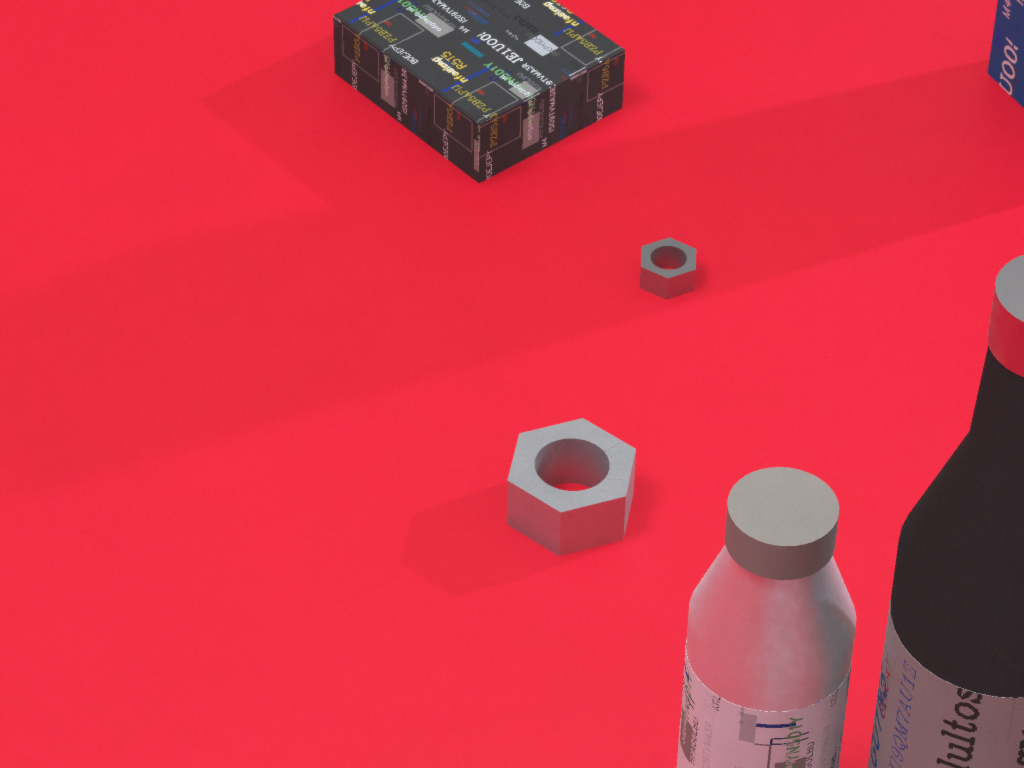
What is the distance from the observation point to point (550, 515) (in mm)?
1053

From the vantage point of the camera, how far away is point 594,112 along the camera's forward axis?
1.223 metres

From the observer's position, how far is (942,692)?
2.868ft

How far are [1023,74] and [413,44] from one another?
22.8 cm

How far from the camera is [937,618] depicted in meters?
0.859

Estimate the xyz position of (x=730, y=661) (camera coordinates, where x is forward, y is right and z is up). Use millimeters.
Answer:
(897, 59, -76)

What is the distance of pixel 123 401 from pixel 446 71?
18.4 cm

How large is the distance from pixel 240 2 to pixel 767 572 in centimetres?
47.9

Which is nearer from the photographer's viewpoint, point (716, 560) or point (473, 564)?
point (716, 560)

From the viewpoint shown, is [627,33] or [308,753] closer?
[308,753]

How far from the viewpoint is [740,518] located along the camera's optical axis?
0.879 m

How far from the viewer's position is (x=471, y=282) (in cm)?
116.0

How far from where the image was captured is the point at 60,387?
3.666ft

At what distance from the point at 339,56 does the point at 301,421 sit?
0.188m

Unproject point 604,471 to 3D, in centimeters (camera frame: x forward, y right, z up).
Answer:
(107.4, 3.0, -2.9)

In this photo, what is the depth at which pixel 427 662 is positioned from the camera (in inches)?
40.47

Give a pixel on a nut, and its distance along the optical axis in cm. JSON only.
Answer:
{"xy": [668, 258], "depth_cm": 116.5}

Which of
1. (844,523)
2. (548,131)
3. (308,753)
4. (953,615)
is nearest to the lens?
(953,615)
